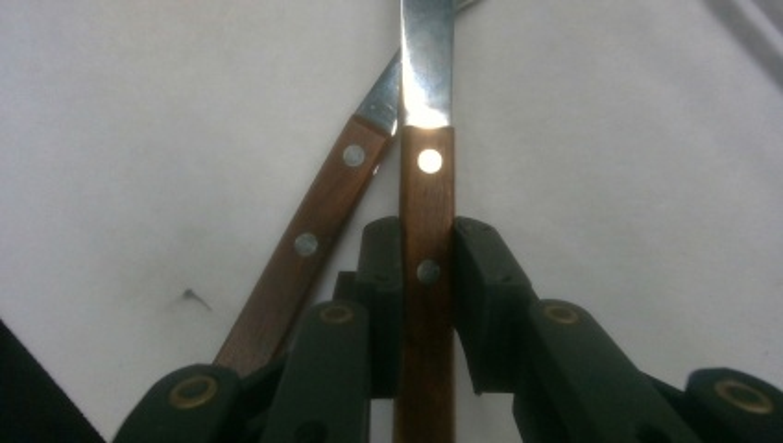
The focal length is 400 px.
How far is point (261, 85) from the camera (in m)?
0.119
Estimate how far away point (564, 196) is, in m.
0.120
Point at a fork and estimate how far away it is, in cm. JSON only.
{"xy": [318, 229], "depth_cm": 11.0}
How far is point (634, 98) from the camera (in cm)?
12.0
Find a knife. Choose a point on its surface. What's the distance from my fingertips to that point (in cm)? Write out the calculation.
Where the fingertips would meet: pixel (422, 245), depth ≈ 11.2 cm
Knife: pixel (425, 185), depth ≈ 8.5 cm
Ahead = object depth - fingertip depth = 8.5 - 11.2 = -2.7 cm
Right of the fingertips ≈ -0.1 cm
Down from the fingertips ≈ -1.4 cm
Total distance = sqrt(ahead^2 + right^2 + down^2) = sqrt((-2.7)^2 + (-0.1)^2 + (-1.4)^2) = 3.0 cm
